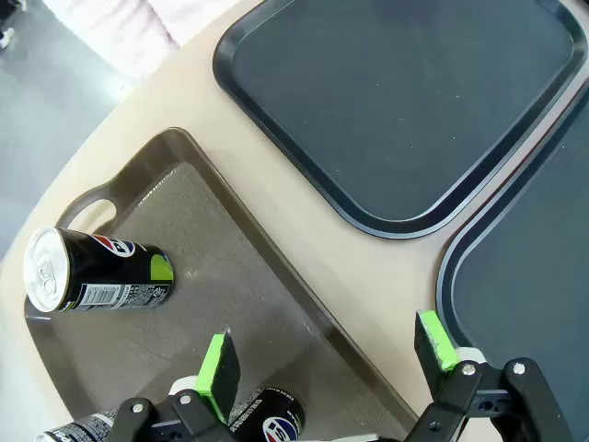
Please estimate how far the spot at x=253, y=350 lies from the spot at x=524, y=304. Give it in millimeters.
216 mm
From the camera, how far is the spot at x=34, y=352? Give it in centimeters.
29.7 cm
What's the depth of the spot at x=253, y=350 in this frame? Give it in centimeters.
24.7 cm
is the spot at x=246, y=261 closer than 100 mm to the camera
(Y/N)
N
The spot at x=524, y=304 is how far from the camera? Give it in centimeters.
21.4 cm
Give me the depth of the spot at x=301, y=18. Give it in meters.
0.273 m
